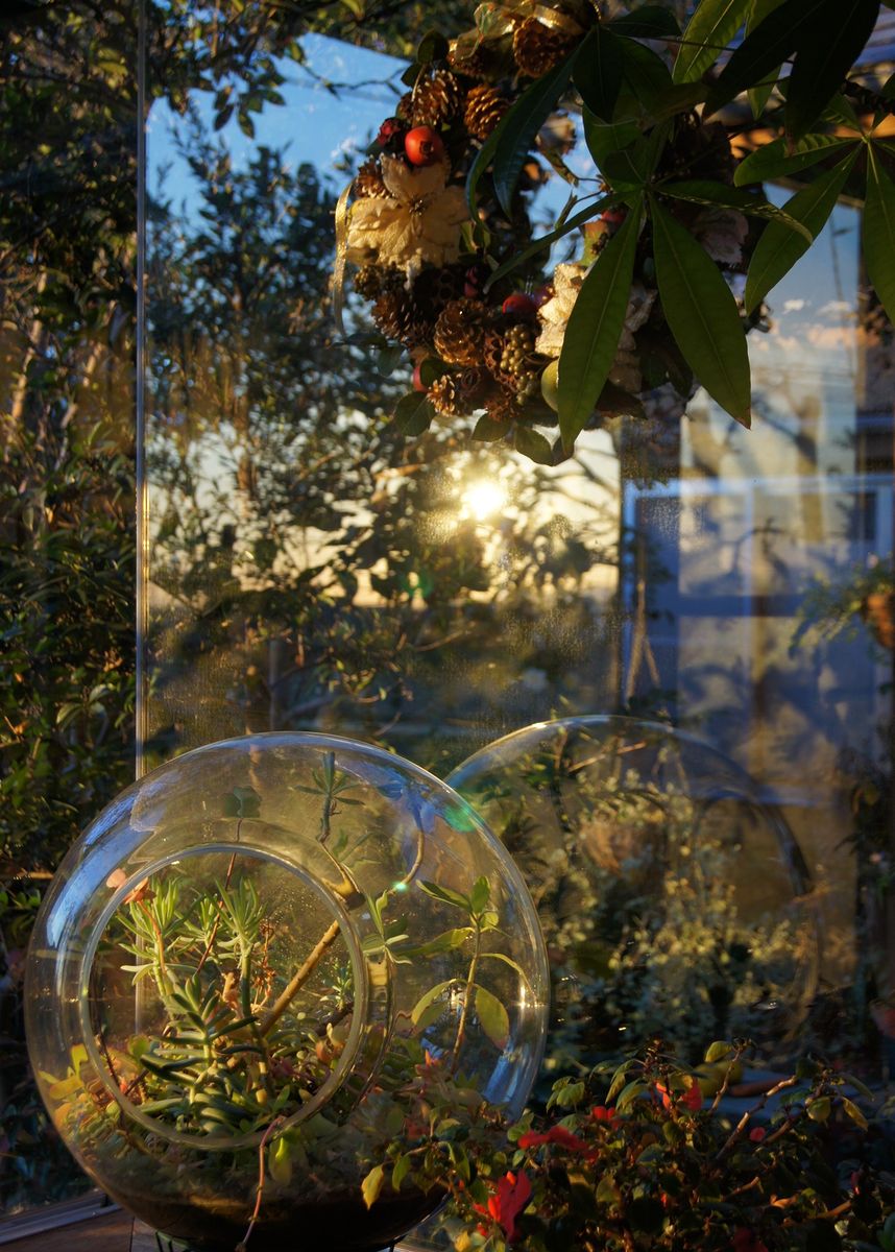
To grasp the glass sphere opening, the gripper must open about 11.6 centimetres.
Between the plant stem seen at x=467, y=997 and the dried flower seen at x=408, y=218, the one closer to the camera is the plant stem.
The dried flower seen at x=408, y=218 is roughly 6.5 centimetres across.
